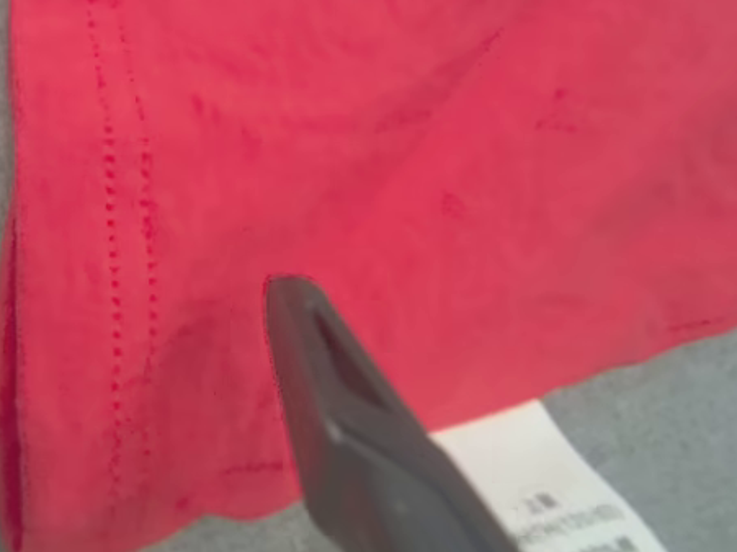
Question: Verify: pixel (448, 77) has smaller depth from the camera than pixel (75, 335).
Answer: no

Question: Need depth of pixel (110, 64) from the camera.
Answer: approximately 109mm

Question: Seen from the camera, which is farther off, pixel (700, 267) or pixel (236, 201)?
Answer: pixel (700, 267)

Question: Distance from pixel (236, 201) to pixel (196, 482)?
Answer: approximately 39mm

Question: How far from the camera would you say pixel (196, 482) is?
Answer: approximately 114mm

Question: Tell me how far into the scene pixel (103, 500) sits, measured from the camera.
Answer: approximately 105mm

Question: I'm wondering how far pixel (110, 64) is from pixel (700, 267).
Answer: approximately 117mm

